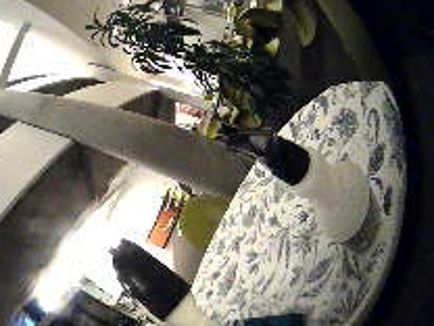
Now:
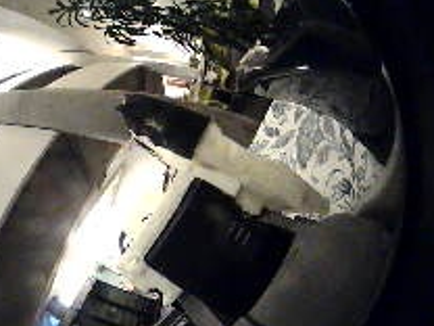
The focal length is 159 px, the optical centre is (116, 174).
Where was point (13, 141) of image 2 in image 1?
[28, 140]
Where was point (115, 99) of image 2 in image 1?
[129, 122]
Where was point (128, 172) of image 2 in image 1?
[129, 189]
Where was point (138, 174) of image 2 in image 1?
[138, 192]
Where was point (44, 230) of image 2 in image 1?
[40, 231]
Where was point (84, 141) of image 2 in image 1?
[94, 153]
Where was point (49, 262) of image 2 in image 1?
[37, 262]
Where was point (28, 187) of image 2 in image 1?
[33, 188]
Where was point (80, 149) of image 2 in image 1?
[88, 160]
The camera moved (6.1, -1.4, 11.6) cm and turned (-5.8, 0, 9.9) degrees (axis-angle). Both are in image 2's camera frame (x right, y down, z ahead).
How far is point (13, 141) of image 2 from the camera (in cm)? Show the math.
In image 1: (28, 140)
Lens distortion: too large to triangulate
Depth by eye ~ 201.6 cm
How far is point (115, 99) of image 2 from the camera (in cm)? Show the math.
In image 1: (129, 122)
Lens distortion: small
Without the rotation = (129, 122) rotated by (5.8, 0, -9.9) degrees = (119, 102)
Disparity in x = 119 - 115 = 4 px, too small to triangulate
Depth by eye ~ 163.5 cm
